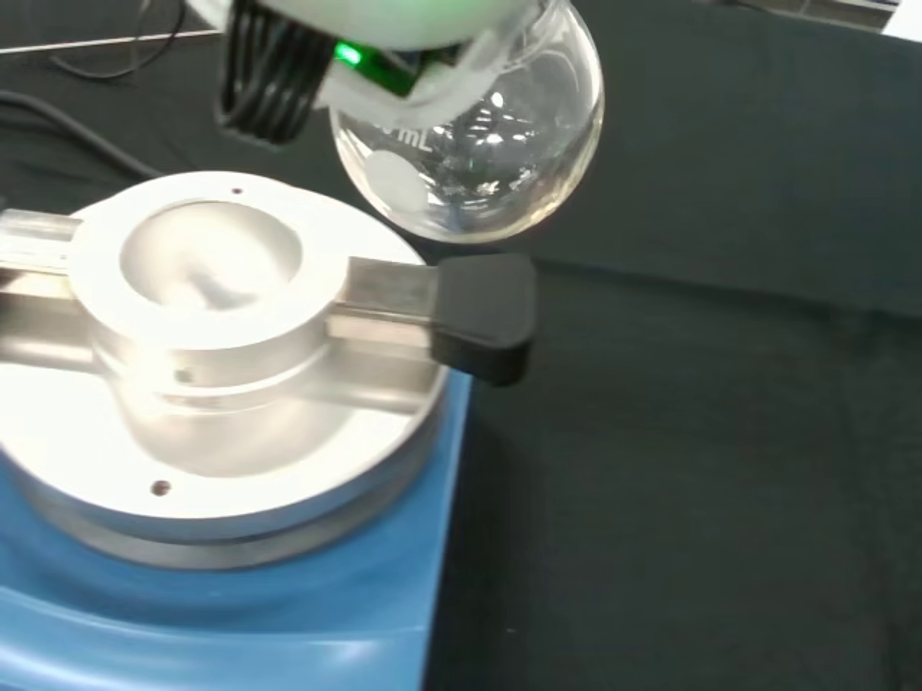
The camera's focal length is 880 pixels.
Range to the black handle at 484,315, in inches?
10.2 in
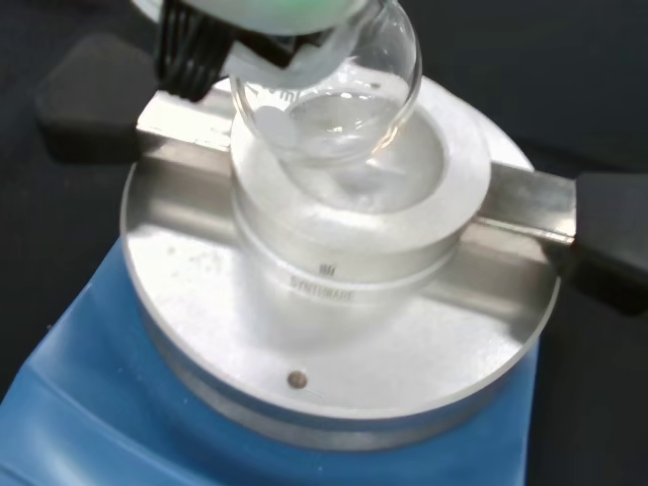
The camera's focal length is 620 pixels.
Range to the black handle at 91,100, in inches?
7.2 in
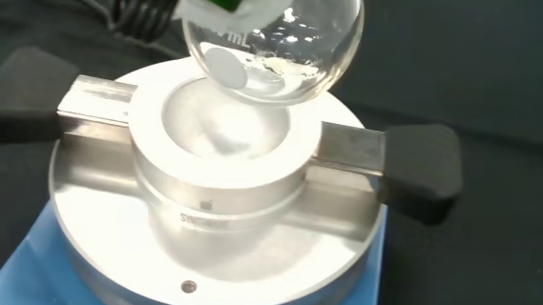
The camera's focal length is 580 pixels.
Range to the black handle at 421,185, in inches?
8.9 in
